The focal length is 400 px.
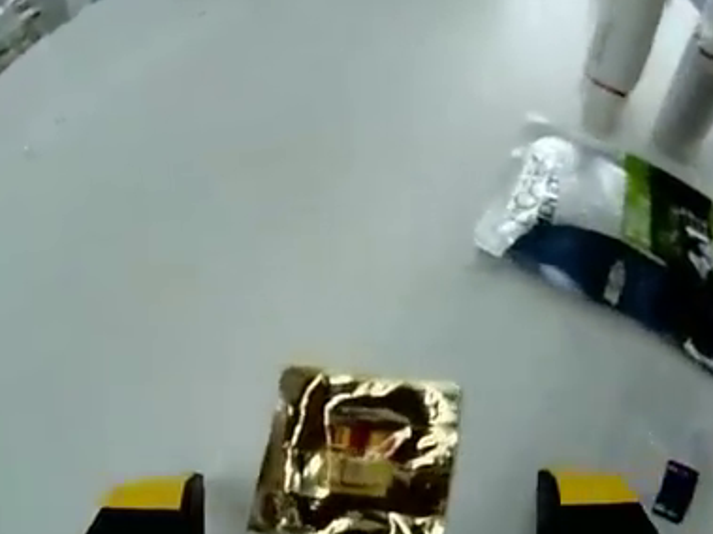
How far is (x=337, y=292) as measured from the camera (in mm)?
158

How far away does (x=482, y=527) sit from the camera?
10.6 cm

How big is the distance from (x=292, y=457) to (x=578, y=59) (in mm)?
353

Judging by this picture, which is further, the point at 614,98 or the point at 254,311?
the point at 614,98

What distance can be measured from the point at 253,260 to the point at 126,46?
0.386m

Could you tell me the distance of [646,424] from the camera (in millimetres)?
117

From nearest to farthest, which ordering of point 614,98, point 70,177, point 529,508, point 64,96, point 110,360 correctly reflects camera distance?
point 529,508 < point 110,360 < point 614,98 < point 70,177 < point 64,96

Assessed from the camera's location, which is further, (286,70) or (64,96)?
(64,96)

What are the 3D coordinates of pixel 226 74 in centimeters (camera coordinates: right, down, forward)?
(-9.7, -14.8, 26.6)

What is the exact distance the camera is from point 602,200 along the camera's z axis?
0.174m

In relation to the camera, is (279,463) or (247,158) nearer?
(279,463)

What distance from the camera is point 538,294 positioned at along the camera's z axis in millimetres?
152

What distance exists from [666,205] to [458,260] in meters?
0.134

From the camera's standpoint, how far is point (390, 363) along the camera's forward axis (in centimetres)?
14.1

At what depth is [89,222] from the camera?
0.637 feet

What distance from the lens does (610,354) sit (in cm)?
13.5

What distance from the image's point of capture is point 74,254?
0.183m

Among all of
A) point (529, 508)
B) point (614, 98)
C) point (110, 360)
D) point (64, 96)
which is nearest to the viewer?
point (529, 508)

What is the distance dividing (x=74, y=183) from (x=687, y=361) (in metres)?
0.364

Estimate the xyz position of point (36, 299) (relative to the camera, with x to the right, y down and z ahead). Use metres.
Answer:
(-0.178, 0.013, 0.168)

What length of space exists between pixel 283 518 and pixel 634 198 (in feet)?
0.727

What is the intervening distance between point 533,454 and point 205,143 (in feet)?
0.751

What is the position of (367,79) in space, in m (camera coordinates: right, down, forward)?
(0.007, -0.124, 0.243)
